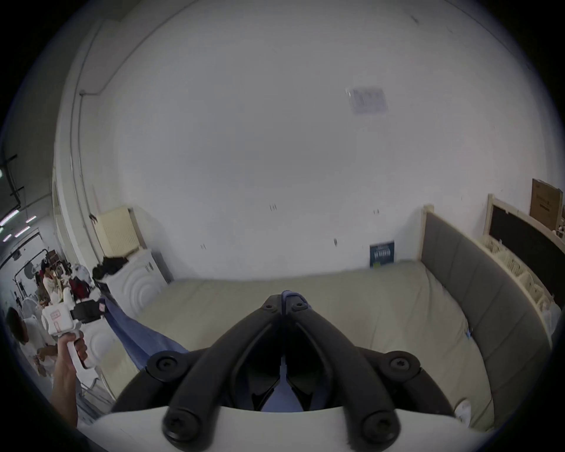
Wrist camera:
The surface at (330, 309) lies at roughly 74.1cm from the camera.
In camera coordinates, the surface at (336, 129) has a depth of 77.2cm.
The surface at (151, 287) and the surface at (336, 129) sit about 186.7cm from each other.
